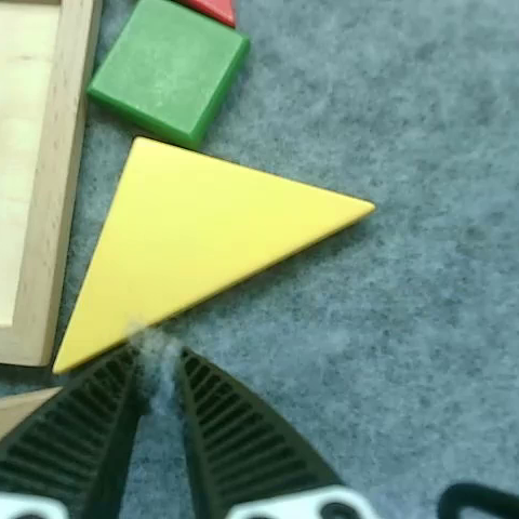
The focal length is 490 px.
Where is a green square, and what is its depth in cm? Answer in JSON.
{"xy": [170, 70], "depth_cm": 13.8}
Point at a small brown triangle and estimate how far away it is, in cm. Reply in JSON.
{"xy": [1, 415], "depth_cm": 12.7}
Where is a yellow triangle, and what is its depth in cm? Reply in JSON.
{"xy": [190, 243], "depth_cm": 13.0}
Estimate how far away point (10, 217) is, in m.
0.140
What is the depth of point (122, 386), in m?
0.107
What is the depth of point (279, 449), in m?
0.089
